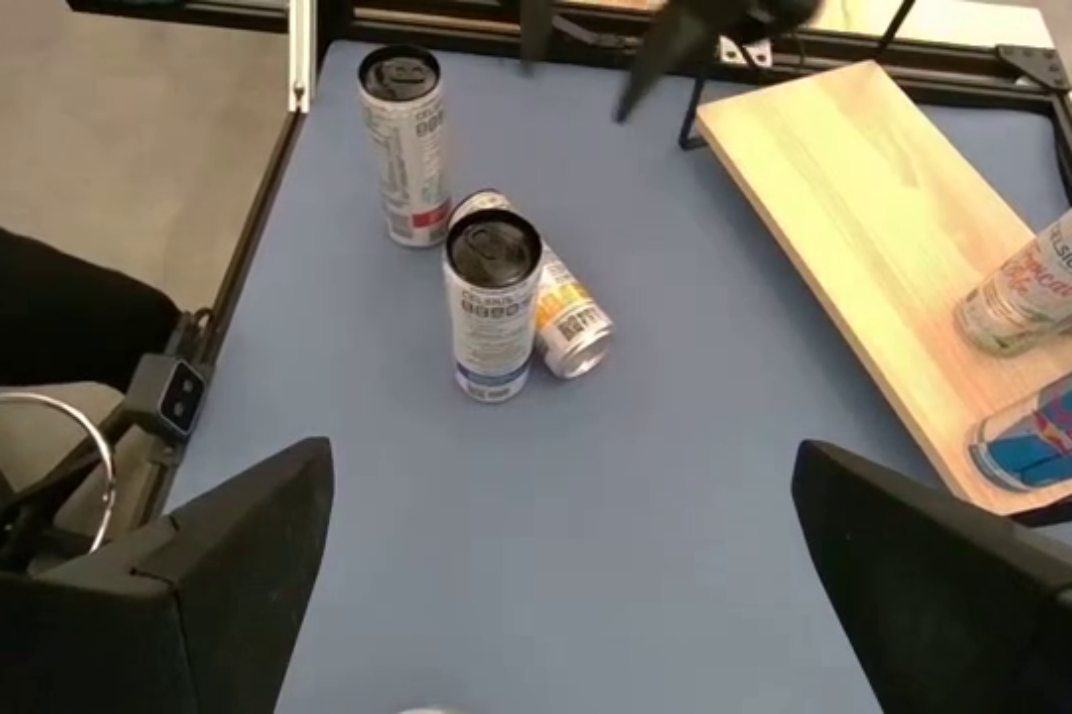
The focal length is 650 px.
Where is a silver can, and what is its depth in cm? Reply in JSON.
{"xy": [493, 254], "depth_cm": 35.4}
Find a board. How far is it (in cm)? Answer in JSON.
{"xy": [894, 227], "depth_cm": 51.2}
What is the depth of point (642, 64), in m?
0.32
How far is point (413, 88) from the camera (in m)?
0.41
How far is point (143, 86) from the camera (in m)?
1.79
